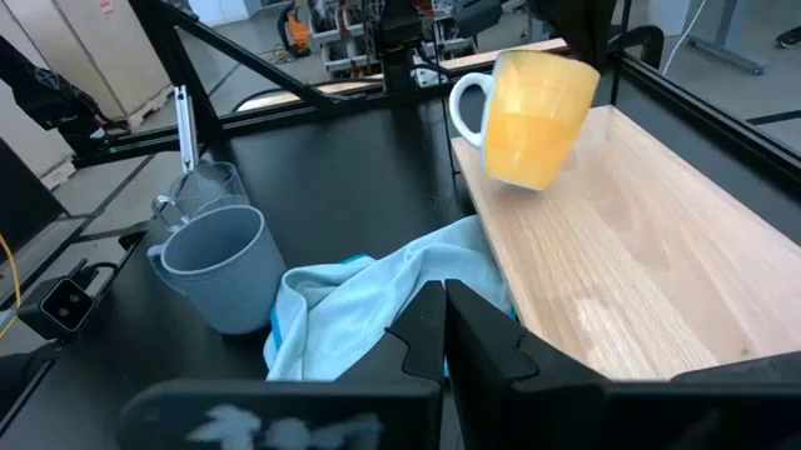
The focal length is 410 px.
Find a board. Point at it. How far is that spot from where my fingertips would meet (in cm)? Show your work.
Where the fingertips would meet: pixel (443, 295), depth ≈ 10.9 cm
Board: pixel (651, 238), depth ≈ 30.7 cm
Ahead = object depth − fingertip depth = 30.7 − 10.9 = 19.8 cm
Right of the fingertips ≈ 17.9 cm
Down from the fingertips ≈ -1.0 cm
Distance = √(ahead² + right² + down²) = √(19.8² + 17.9² + (-1.0)²) = 26.7 cm
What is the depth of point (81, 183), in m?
2.68
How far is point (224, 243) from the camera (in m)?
0.37
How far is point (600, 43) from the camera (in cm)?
31.2
